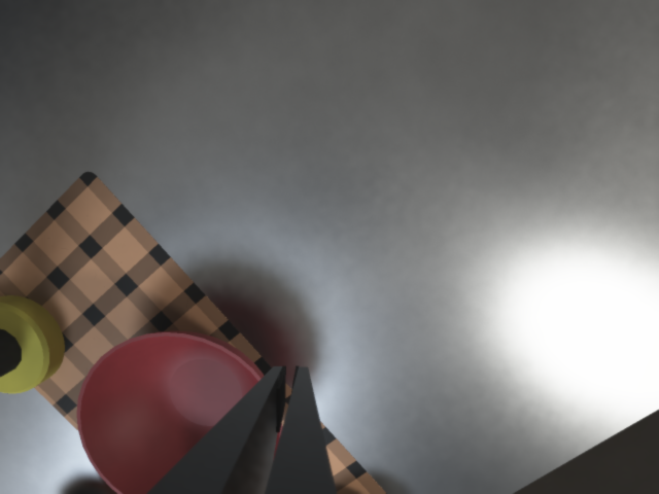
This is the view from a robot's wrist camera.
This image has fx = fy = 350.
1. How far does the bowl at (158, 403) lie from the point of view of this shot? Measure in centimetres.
32.8 cm.
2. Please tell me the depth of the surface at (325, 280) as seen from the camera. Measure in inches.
11.9 in.
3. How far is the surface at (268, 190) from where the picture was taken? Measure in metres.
0.292 m.
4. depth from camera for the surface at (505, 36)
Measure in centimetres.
26.0 cm.
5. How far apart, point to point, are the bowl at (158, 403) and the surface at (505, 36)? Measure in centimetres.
42.7 cm.
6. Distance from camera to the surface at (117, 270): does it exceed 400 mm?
No.
